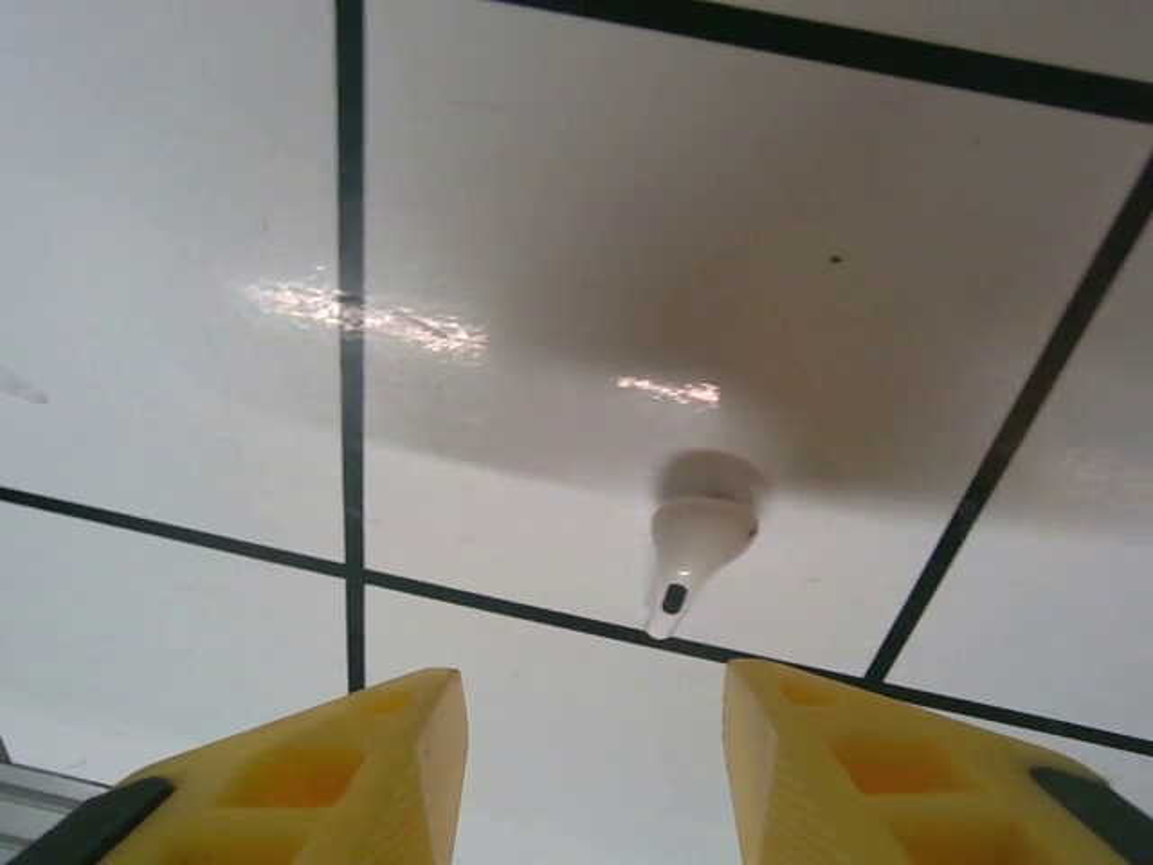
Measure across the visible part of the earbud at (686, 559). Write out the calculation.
Real span ≈ 1.2 cm
Edge pixels: (652, 529), (707, 578)
Span in the image = √((707 - 652)² + (578 - 529)²) = 74 px
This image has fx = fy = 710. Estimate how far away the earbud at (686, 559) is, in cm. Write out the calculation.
Distance = focal length × real span / span in the image = 710 × 1.2 / 74 = 11.5 cm
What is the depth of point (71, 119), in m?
0.10
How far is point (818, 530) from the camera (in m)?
0.12
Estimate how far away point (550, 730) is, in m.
0.15
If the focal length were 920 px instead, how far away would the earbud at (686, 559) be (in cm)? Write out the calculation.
Distance = focal length × real span / span in the image = 920 × 1.2 / 74 = 14.9 cm
